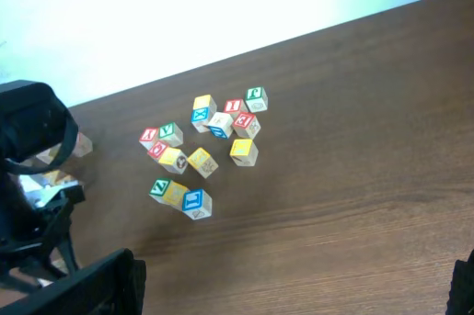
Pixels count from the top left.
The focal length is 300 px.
Give the along-axis distance from the fingertip plane to the blue-faced cube at [196, 199]. (Unit: cm) No need to be exact. Number only. 29
sideways offset the blue-faced cube at [196, 199] vs gripper
(Unit: cm) No need to be exact. Number only. Use signs: + is right. -12
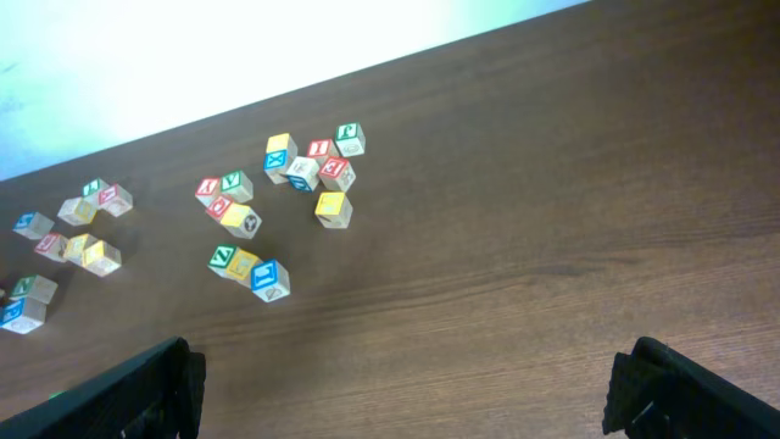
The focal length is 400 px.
Give the along-axis distance from the fingertip plane to the blue-faced cube at [269, 273]. (Unit: cm) No need to be exact. Number only. 28
sideways offset the blue-faced cube at [269, 273] vs gripper
(Unit: cm) No need to be exact. Number only. Count right as positive. -13
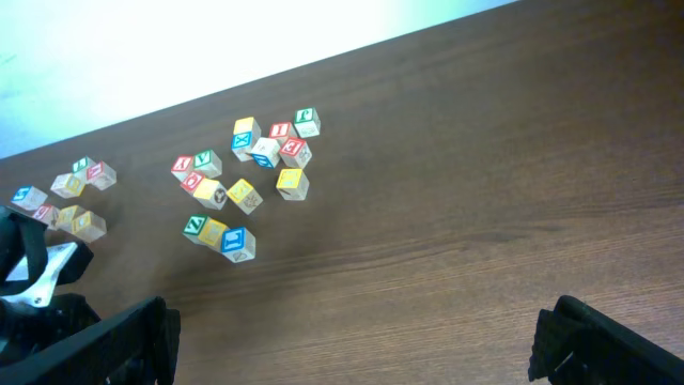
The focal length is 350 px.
Give the along-axis distance from the fingertip plane to the blue-faced cube at [238, 245]. (Unit: cm) No need to be exact. Number only. 28
sideways offset the blue-faced cube at [238, 245] vs gripper
(Unit: cm) No need to be exact. Number only. Count right as positive. -12
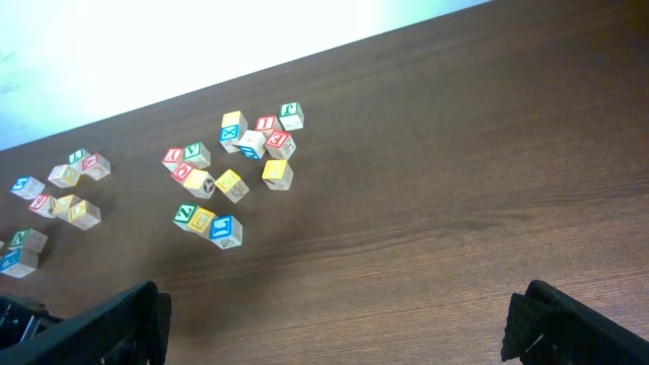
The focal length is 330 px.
Give the along-axis distance from the fingertip plane to the blue-faced cube at [226, 229]. (Unit: cm) No need to be exact. Number only. 28
sideways offset the blue-faced cube at [226, 229] vs gripper
(Unit: cm) No need to be exact. Number only. Count right as positive. -12
